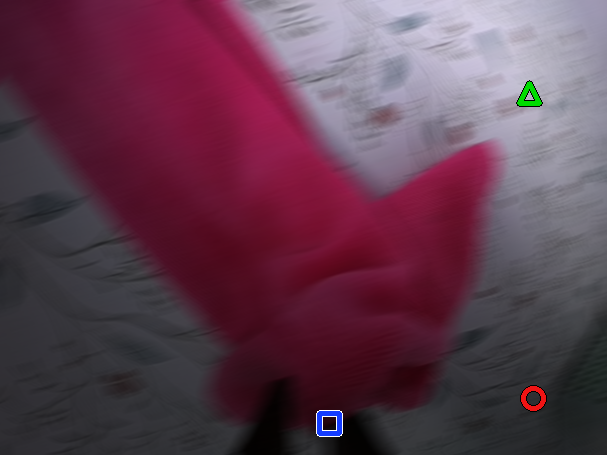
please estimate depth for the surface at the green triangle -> around 19.4 cm
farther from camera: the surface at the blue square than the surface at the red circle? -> no
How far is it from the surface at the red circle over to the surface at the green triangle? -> around 27.1 cm
